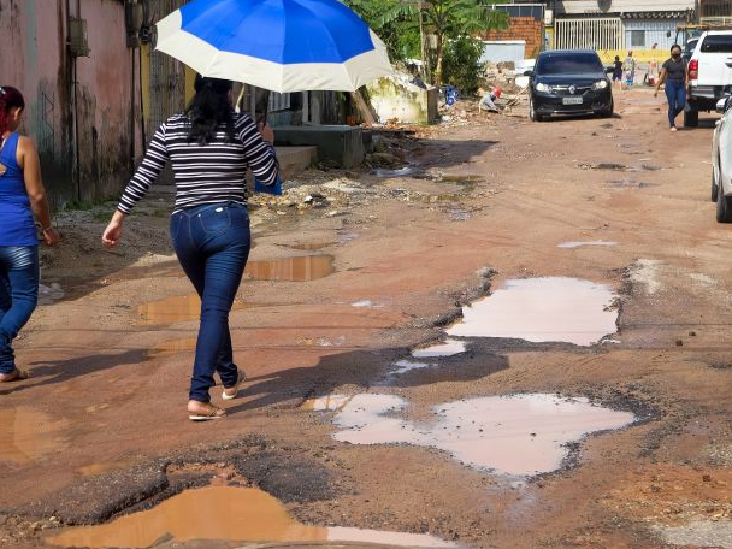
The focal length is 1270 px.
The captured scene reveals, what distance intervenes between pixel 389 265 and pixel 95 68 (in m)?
6.63

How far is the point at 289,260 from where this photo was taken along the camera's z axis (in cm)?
1183

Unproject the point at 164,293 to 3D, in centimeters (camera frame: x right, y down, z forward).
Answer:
(-162, 15, 1015)

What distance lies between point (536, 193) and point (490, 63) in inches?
1437

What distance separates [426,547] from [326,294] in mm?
5398

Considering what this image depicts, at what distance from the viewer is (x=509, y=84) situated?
150 ft

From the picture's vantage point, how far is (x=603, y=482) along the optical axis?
532 cm

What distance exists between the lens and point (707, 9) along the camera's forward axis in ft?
233

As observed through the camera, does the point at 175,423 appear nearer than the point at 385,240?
Yes

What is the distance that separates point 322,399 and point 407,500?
1.72 meters

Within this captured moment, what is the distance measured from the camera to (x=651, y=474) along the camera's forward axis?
5.40 metres

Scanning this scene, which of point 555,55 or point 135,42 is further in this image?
point 555,55

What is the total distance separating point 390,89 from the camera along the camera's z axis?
30648mm

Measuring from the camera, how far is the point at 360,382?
710 centimetres

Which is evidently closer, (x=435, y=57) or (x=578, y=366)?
(x=578, y=366)

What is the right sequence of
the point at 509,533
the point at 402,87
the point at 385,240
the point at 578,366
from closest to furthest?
the point at 509,533, the point at 578,366, the point at 385,240, the point at 402,87

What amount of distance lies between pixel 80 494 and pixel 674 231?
9313 millimetres

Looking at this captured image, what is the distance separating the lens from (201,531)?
479 centimetres

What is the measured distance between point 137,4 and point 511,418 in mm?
12622

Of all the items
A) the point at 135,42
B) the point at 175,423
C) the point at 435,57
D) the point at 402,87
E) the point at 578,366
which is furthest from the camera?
the point at 435,57

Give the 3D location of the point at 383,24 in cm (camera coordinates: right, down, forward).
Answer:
(49, -702, 3559)

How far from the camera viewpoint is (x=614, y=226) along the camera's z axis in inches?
539

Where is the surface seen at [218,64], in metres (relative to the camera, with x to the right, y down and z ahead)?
(-0.75, -1.06, 6.38)
